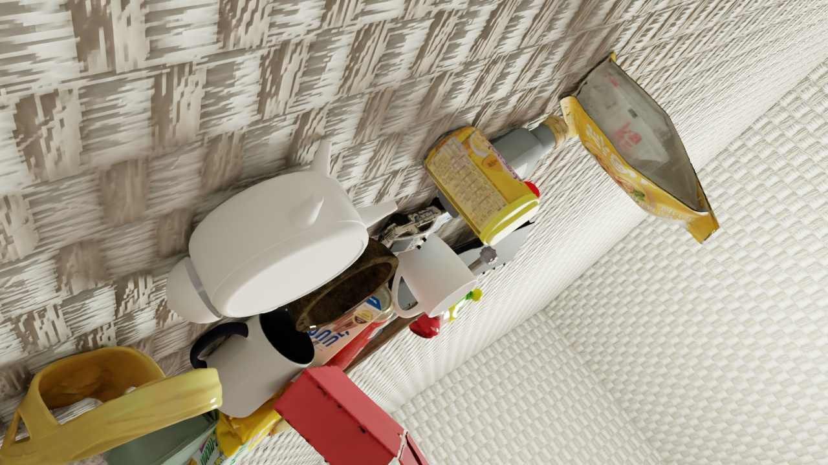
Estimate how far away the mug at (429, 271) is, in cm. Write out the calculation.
Opposite edges: (395, 312), (462, 260)
True size: about 11.3 cm
Size in the image = sqrt((462 - 395)^2 + (312 - 260)^2) = 85 px
Focal length: about 590 px
Depth = focal length * true size / size in the image = 590 * 11.3 / 85 = 78.4 cm
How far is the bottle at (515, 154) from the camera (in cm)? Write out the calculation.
Opposite edges: (438, 200), (567, 125)
True size: about 16.6 cm
Size in the image = sqrt((567 - 438)^2 + (200 - 125)^2) = 149 px
Depth = focal length * true size / size in the image = 590 * 16.6 / 149 = 65.7 cm
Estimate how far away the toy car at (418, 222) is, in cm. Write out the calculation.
Opposite edges: (382, 243), (438, 199)
True size: about 8.2 cm
Size in the image = sqrt((438 - 382)^2 + (243 - 199)^2) = 71 px
Depth = focal length * true size / size in the image = 590 * 8.2 / 71 = 68.1 cm
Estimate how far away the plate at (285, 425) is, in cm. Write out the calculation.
Opposite edges: (269, 434), (339, 366)
True size: about 16.1 cm
Size in the image = sqrt((339 - 269)^2 + (434 - 366)^2) = 98 px
Depth = focal length * true size / size in the image = 590 * 16.1 / 98 = 96.9 cm
